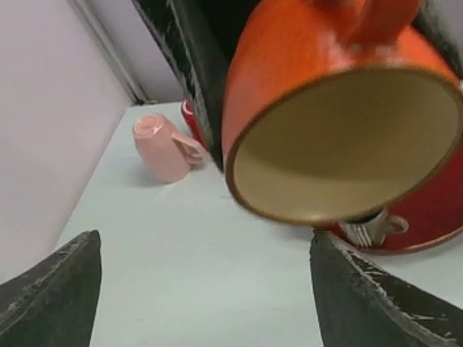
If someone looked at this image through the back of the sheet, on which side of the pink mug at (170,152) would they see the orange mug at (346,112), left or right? Left.
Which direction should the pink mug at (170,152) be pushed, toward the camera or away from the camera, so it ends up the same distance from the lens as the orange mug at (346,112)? Toward the camera.
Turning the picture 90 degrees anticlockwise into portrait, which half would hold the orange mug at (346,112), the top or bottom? Top.
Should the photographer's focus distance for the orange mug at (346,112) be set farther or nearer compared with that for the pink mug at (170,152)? Nearer.
